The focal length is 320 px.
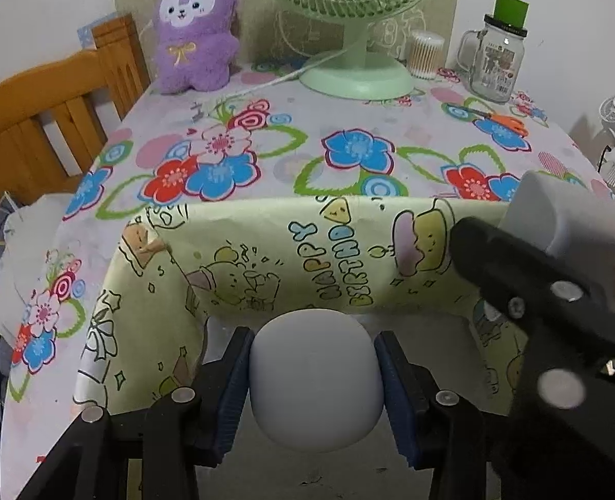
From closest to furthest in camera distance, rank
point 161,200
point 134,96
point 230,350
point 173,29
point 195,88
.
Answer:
point 230,350
point 161,200
point 173,29
point 195,88
point 134,96

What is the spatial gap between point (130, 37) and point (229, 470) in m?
0.596

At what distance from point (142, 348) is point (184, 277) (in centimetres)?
4.7

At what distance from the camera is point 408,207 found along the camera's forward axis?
12.9 centimetres

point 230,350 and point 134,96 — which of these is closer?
point 230,350

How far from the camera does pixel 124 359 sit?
100 millimetres

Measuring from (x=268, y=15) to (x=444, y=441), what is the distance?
0.580 m

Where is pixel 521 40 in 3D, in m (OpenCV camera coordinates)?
(0.329, -0.327, 0.323)

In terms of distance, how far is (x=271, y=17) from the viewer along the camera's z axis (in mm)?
427

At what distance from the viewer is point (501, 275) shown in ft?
0.219

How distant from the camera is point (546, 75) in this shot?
0.482m

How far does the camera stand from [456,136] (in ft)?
1.105

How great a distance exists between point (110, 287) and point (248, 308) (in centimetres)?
8.8

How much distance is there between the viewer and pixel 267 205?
127mm

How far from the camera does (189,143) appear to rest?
0.331m

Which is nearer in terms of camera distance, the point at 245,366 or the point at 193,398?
the point at 193,398

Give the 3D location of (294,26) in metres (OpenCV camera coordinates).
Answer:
(-0.024, -0.382, 0.444)

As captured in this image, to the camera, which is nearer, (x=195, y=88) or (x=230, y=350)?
(x=230, y=350)

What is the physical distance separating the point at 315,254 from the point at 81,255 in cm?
23.1

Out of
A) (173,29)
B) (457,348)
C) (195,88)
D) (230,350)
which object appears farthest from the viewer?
(195,88)

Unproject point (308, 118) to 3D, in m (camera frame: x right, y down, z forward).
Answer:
(0.001, -0.156, 0.354)

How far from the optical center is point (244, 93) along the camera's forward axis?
1.326 ft

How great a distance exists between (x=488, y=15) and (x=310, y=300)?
50.2 centimetres
